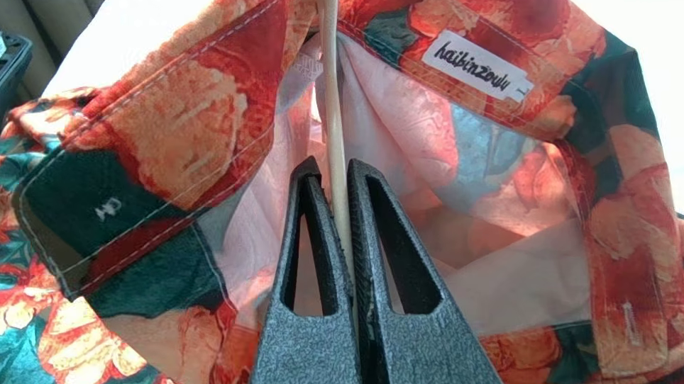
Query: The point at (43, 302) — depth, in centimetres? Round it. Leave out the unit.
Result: 29
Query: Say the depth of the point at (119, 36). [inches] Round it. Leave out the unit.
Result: 23
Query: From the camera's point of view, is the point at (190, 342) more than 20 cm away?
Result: No
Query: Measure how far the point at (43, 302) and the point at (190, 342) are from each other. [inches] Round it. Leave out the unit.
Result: 8
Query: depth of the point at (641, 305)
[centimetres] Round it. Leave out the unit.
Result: 19
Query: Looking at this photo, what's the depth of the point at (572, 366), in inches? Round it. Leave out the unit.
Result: 8
